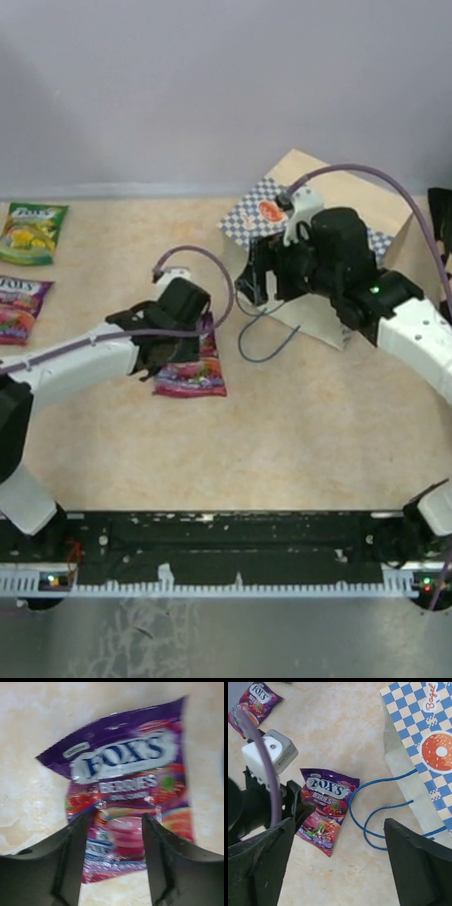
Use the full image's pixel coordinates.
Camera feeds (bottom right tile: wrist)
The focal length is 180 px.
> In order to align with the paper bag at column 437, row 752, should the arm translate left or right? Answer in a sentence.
Relative to my fingers, the paper bag at column 437, row 752 is on my right.
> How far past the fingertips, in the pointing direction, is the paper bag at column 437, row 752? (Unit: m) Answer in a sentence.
For the fingertips to be even with the paper bag at column 437, row 752, the arm must advance 0.096 meters.
